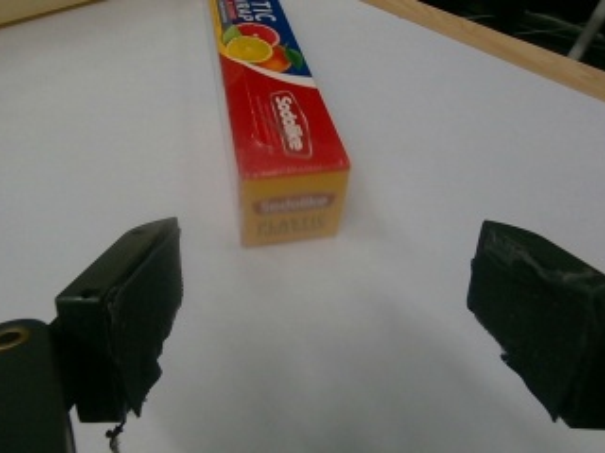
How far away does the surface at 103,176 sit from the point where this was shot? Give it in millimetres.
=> Around 246 millimetres.
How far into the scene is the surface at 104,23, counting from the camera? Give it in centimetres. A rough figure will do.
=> Around 37 centimetres.
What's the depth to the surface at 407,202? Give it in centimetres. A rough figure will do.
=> Around 25 centimetres.
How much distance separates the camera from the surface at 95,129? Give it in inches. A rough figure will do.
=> Around 11 inches.
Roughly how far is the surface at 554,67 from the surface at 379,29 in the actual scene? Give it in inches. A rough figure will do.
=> Around 7 inches.
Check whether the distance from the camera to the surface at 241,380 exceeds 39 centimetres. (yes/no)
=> No.
